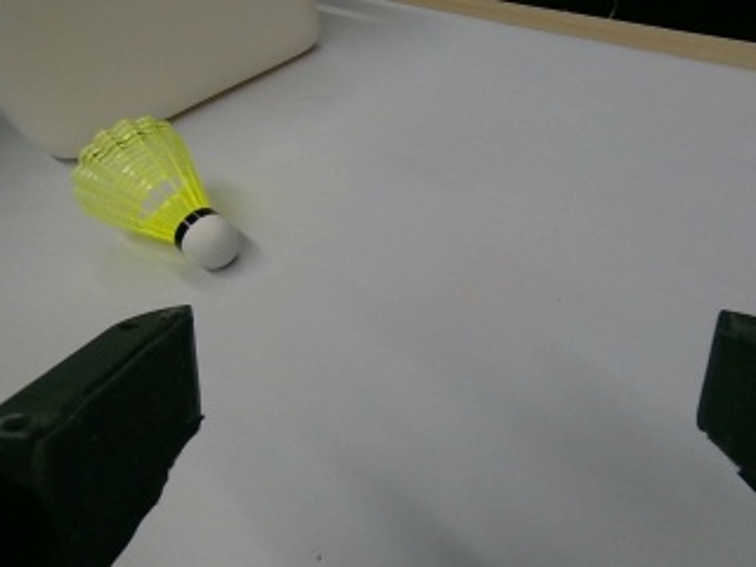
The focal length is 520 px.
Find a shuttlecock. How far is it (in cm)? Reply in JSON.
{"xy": [138, 185], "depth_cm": 25.0}
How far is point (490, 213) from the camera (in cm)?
25.7
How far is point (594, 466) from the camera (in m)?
0.163
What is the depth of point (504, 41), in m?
0.405
